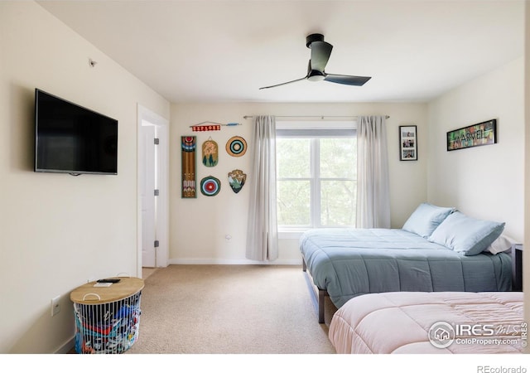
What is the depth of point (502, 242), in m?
2.410
